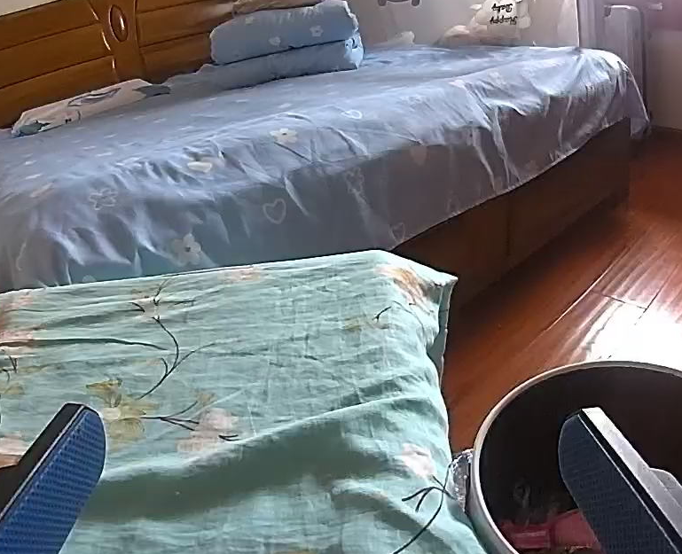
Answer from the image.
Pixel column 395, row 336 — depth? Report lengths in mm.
Looks like 410 millimetres.
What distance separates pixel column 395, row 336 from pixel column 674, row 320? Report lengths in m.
roughly 1.018 metres
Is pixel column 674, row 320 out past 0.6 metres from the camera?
yes
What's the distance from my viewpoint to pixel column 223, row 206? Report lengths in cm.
73.7 centimetres from the camera.
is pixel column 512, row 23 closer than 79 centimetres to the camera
no
